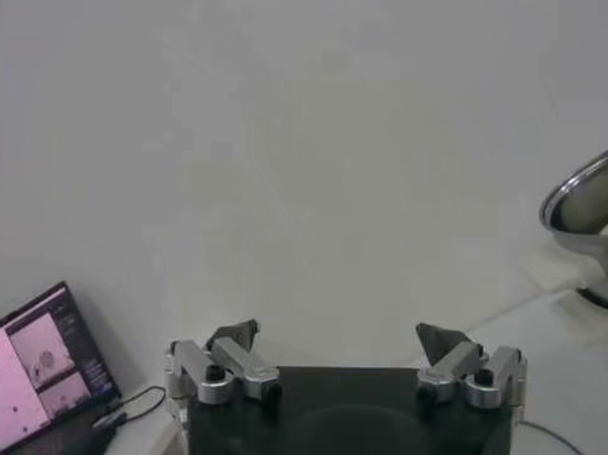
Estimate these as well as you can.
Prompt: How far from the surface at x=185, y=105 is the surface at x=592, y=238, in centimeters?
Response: That's roughly 65.7 cm.

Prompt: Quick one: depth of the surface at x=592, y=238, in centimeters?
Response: The depth is 30.7 cm.

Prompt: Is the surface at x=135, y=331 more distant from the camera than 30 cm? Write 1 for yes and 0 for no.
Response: 1

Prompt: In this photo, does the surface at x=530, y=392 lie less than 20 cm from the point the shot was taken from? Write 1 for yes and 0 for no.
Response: 0

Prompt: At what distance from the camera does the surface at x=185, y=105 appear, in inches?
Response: 29.1 in or so.

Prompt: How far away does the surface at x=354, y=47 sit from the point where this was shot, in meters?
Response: 0.668 m or so.

